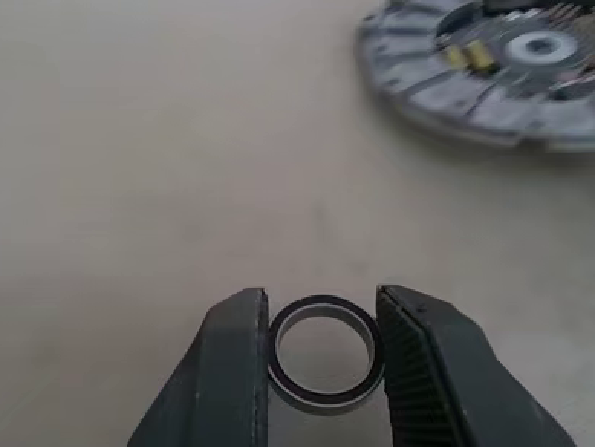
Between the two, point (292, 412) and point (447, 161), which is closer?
point (292, 412)

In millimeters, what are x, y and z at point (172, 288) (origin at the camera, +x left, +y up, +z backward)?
(22, -11, -105)

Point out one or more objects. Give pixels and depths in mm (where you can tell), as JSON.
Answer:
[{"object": "small dark-edged metal ring", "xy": [328, 355]}, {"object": "rotor", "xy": [546, 46], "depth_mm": 155}]

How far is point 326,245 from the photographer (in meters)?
0.118

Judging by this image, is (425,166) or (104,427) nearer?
(104,427)

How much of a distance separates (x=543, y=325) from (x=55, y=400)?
0.279ft

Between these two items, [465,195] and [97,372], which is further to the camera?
[465,195]

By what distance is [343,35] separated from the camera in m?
0.169

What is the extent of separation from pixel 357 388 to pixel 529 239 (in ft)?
0.184

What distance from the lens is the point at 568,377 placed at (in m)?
0.105

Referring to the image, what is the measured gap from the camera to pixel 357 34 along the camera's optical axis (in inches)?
6.72

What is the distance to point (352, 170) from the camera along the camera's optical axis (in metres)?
0.134

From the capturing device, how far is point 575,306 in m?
0.116

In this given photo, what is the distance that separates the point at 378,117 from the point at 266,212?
1.68 inches

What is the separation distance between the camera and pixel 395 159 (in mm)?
138

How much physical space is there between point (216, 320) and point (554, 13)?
131 millimetres

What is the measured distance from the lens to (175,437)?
0.063 meters

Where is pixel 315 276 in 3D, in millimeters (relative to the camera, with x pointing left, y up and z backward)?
(-3, -10, -112)
